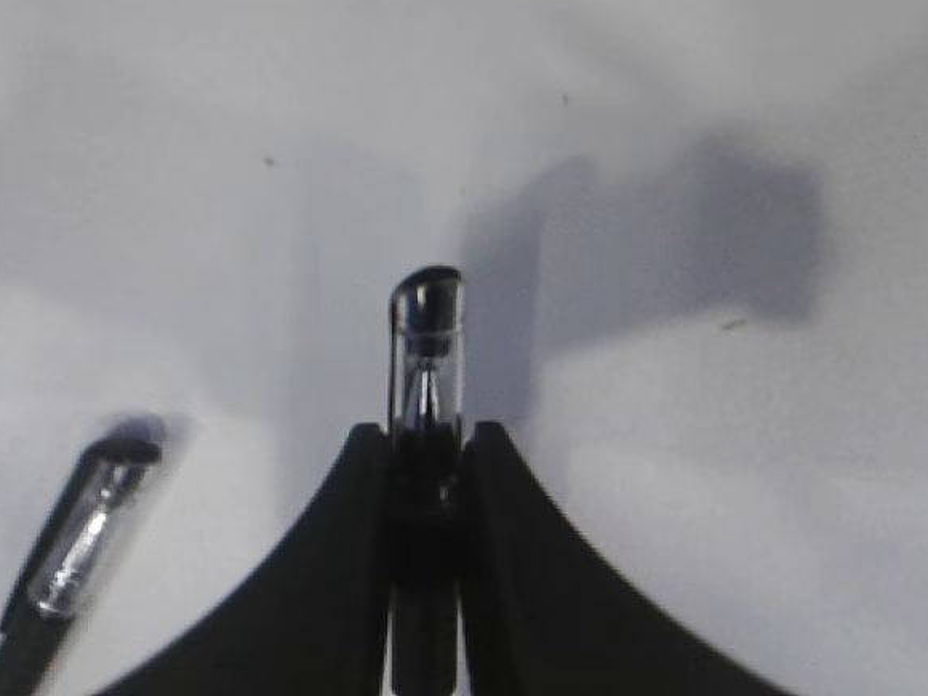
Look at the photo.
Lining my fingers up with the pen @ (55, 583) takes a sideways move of 7 cm to the left.
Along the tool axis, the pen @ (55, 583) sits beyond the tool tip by 1 cm.
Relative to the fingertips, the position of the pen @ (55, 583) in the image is lower.
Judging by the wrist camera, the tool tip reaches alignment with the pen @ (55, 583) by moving down.
